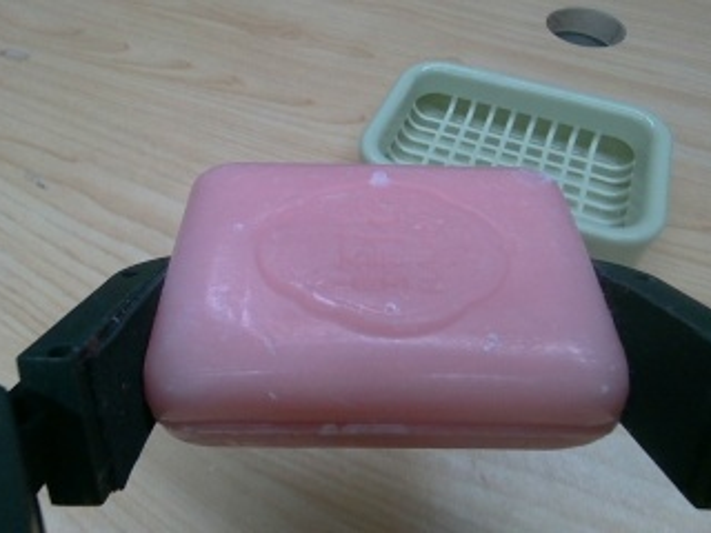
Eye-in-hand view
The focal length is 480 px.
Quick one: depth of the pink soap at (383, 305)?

7.4 cm

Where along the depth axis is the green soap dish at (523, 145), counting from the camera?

23.4 cm

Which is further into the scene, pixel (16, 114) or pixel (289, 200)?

Pixel (16, 114)

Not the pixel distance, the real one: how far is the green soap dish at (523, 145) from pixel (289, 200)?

17.9 cm

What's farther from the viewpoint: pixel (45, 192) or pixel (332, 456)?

Pixel (45, 192)

